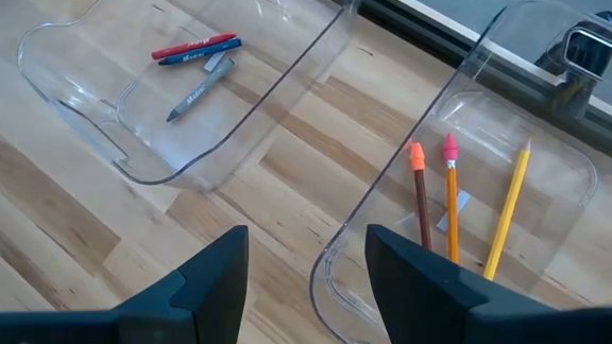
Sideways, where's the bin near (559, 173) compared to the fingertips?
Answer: Right by 0.24 meters
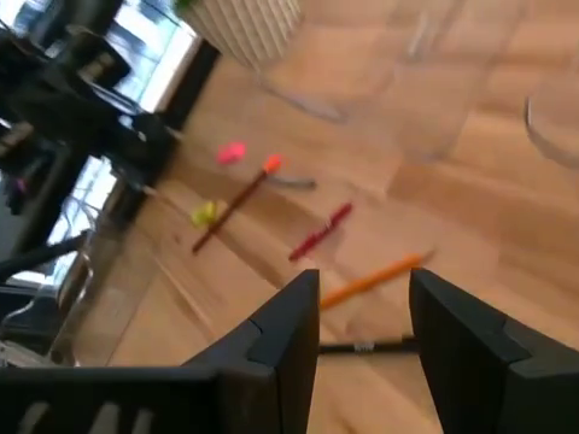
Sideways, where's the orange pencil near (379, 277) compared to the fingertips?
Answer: Right by 0.03 meters
